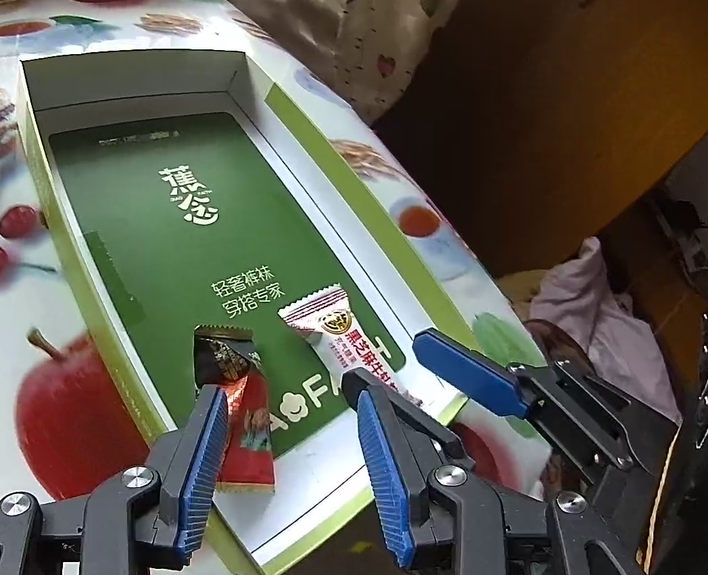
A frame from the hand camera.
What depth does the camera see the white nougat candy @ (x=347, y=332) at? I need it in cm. 19 cm
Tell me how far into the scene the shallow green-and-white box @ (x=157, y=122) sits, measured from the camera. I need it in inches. 8 in
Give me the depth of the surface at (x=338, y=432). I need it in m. 0.17 m
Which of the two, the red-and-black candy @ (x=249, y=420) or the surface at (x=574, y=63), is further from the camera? The surface at (x=574, y=63)
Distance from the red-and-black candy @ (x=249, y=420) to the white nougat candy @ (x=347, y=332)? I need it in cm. 7 cm
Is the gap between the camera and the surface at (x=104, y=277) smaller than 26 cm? Yes
